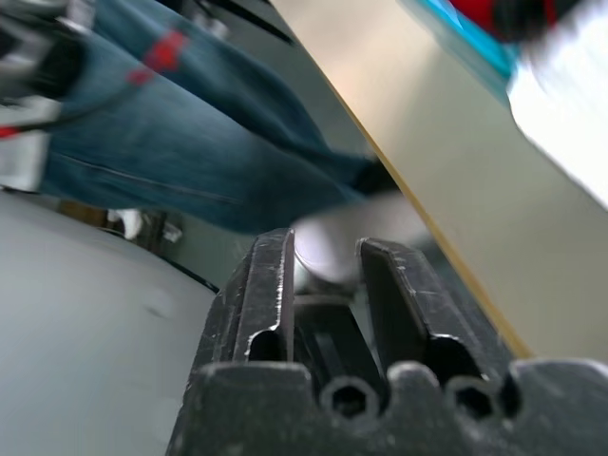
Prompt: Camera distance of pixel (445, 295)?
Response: Around 6.9 cm

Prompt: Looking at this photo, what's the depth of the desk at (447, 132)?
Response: Around 21.0 cm

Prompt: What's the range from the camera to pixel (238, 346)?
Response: Around 6.1 cm

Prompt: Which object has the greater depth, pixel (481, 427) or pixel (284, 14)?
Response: Pixel (284, 14)

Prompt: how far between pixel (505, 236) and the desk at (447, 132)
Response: Around 6.9 cm

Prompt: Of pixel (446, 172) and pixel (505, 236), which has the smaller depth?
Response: Pixel (505, 236)

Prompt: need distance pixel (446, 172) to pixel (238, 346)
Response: Around 17.7 cm

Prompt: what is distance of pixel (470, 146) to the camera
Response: Around 19.8 cm

